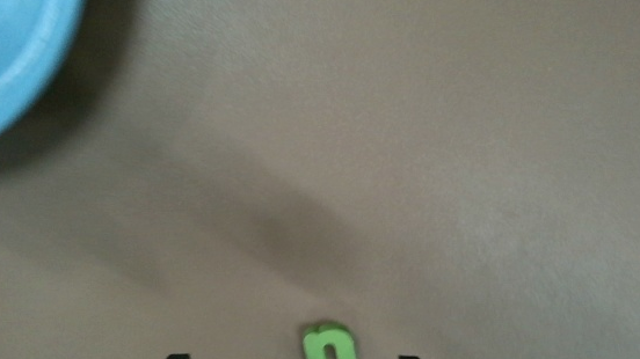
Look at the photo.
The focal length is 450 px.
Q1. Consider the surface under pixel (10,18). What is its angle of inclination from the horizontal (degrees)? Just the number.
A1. 8

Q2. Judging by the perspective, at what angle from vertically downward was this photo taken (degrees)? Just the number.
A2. 7

